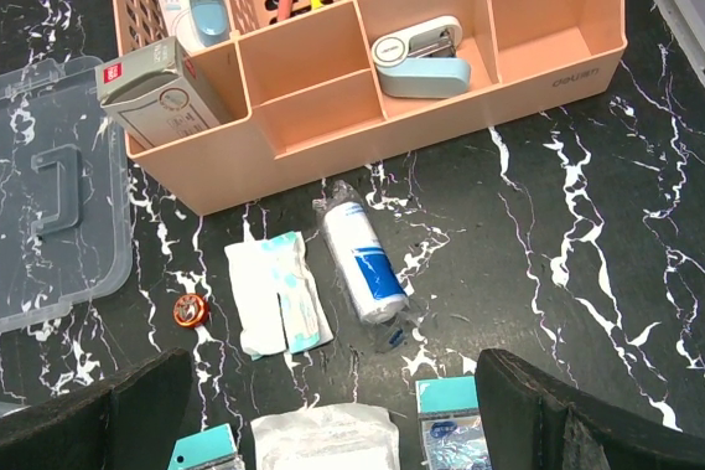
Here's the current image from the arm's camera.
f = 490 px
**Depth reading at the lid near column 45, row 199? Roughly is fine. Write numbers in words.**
four hundred nineteen millimetres

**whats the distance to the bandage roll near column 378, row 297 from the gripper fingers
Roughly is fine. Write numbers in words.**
one hundred sixty-three millimetres

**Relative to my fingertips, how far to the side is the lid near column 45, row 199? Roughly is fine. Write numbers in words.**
left: two hundred sixty millimetres

